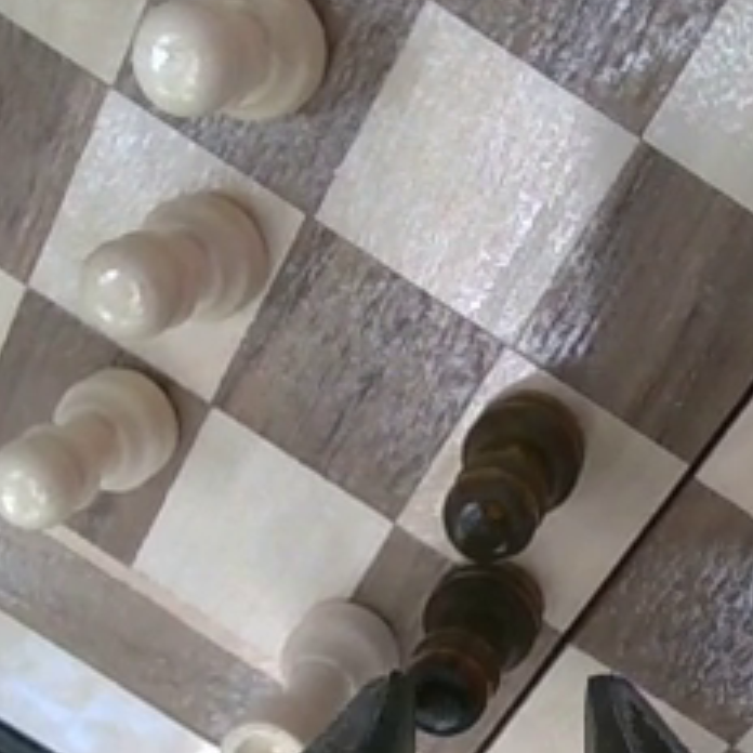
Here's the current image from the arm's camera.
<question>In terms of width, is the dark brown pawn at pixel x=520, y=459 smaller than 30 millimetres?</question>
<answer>Yes</answer>
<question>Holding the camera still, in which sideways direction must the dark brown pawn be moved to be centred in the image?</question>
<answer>left</answer>
